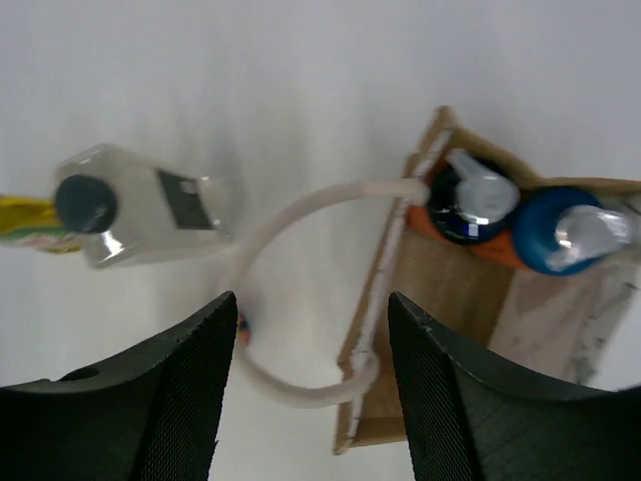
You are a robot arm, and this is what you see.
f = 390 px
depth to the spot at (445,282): 37.4 cm
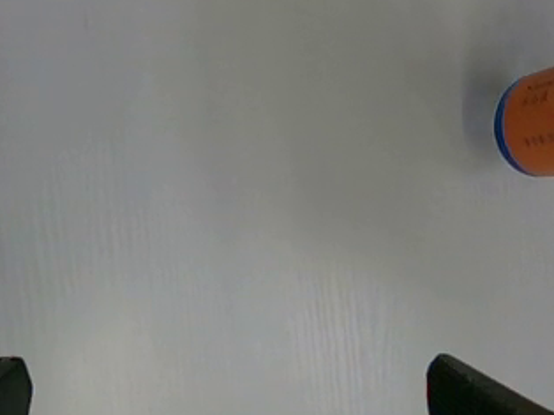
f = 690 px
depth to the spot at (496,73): 42.7 cm
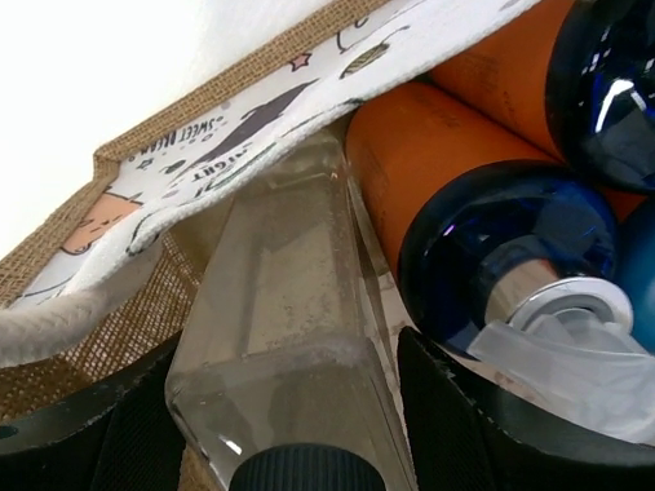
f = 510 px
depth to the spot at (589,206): 11.9 cm
